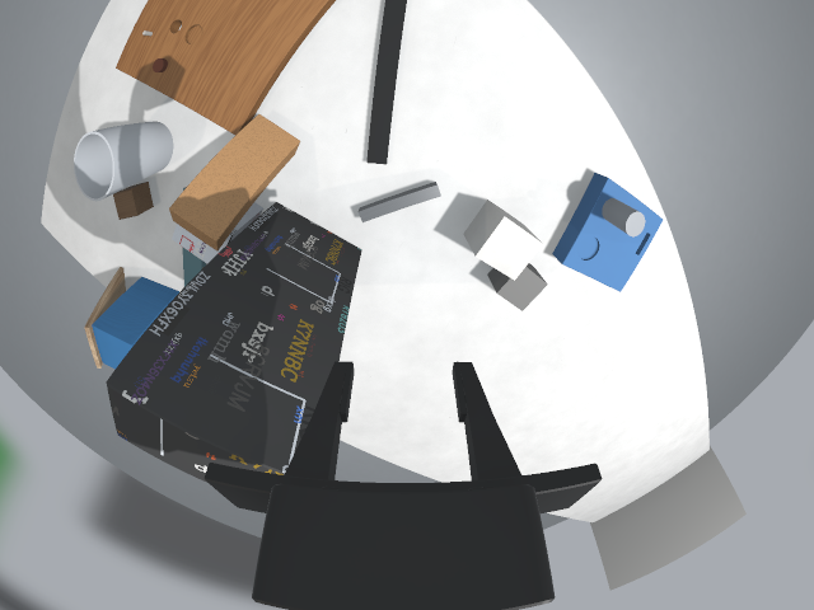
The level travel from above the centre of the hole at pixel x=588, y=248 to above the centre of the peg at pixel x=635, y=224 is 4.7 cm.
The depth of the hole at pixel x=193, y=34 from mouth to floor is 0.4 cm.
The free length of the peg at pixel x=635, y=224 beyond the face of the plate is 4.1 cm.
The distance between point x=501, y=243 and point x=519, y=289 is 6.3 cm.
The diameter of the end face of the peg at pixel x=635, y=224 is 2.4 cm.
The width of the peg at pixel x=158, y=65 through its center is 1.4 cm.
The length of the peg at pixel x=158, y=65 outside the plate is 0.7 cm.
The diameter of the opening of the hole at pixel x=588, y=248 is 2.7 cm.
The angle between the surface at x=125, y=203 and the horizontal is 0 degrees.
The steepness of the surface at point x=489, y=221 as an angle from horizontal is 90 degrees.
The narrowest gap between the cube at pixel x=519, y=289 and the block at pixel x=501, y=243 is 0.5 cm.
